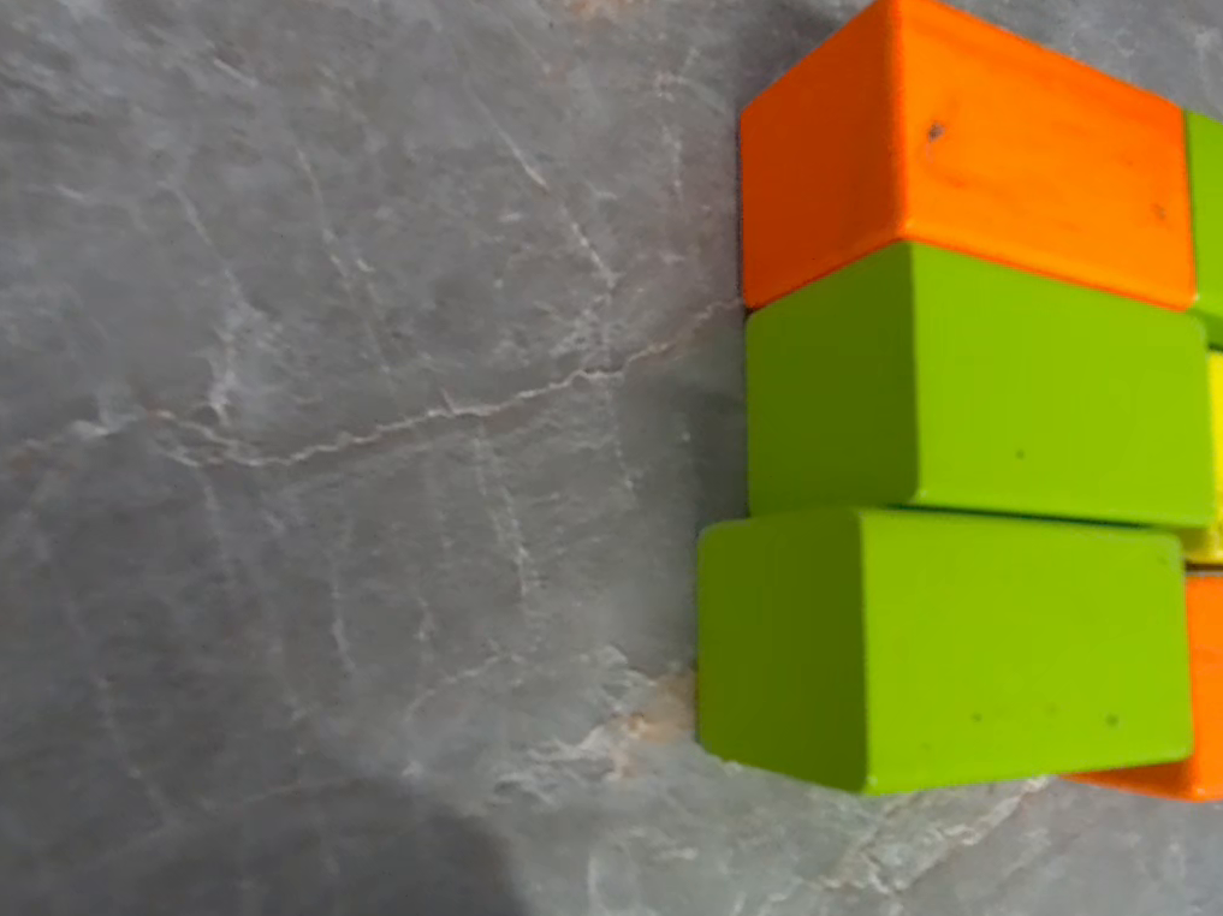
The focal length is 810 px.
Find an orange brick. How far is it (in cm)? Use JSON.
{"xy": [945, 135], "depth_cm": 9.8}
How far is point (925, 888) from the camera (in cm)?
12.8
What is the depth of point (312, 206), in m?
0.10
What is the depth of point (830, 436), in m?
0.10
